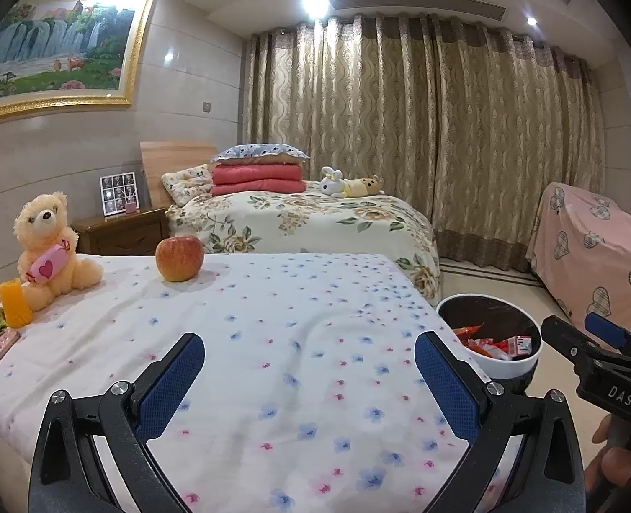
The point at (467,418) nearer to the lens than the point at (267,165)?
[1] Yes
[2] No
1
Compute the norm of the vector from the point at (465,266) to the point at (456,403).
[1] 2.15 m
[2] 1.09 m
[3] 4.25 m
1
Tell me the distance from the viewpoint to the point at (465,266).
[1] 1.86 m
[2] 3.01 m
1
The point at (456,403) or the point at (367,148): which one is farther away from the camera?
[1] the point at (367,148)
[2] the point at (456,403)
1
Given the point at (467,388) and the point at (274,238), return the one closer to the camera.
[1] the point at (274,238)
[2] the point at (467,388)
2
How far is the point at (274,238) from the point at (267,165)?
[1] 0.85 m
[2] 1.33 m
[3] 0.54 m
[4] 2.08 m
3
